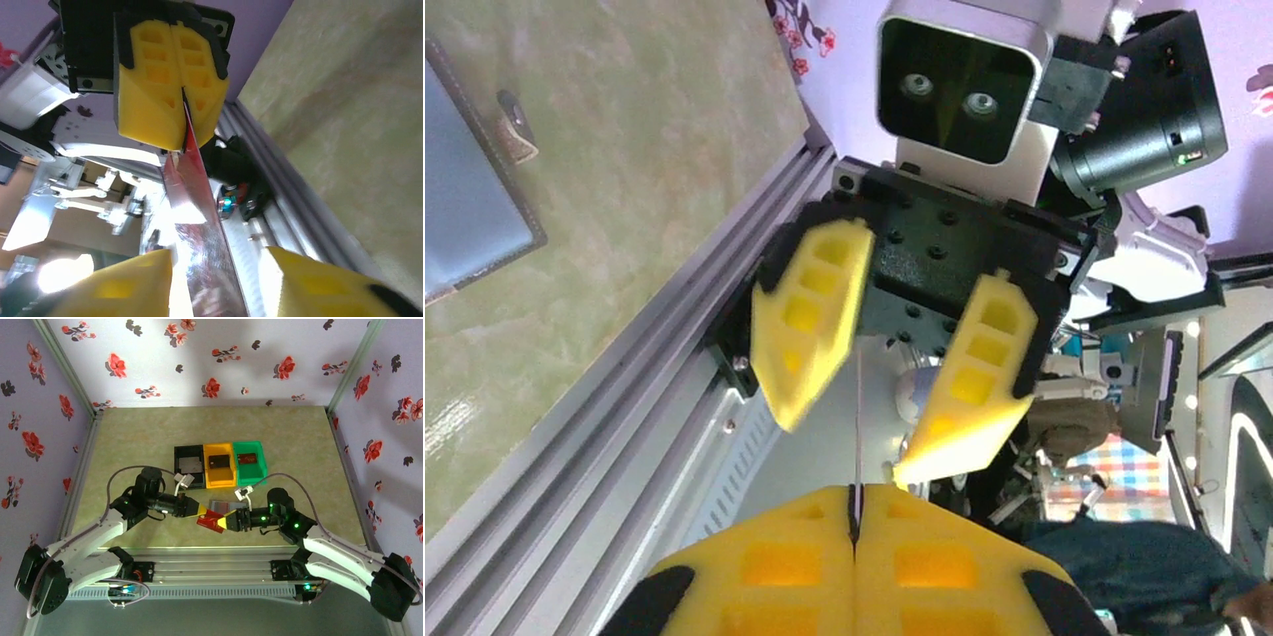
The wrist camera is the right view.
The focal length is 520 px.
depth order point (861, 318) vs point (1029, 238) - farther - Point (861, 318)
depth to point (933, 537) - 7 cm
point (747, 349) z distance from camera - 43 cm
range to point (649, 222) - 36 cm
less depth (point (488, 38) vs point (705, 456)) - Point (488, 38)
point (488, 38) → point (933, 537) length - 33 cm
